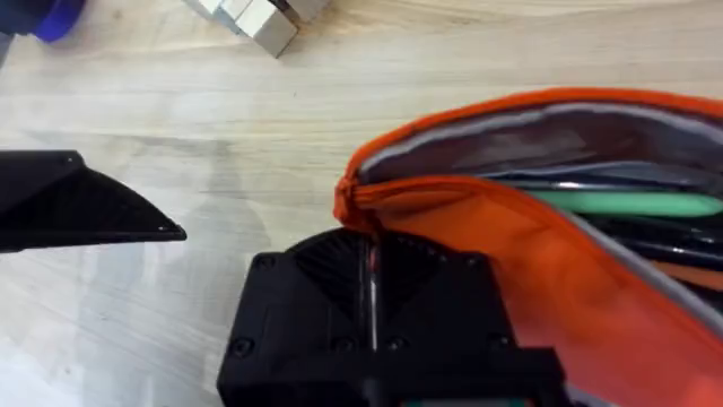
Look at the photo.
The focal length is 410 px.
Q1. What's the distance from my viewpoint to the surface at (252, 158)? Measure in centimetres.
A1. Around 32.1 centimetres

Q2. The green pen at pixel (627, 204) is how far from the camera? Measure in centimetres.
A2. Around 19.2 centimetres

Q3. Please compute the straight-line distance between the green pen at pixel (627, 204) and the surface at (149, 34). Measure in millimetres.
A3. Around 461 millimetres

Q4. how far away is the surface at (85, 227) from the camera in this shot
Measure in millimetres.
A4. Around 209 millimetres

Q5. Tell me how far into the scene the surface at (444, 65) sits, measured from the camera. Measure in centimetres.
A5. Around 27.0 centimetres

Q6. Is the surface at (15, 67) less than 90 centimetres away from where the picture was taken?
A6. Yes

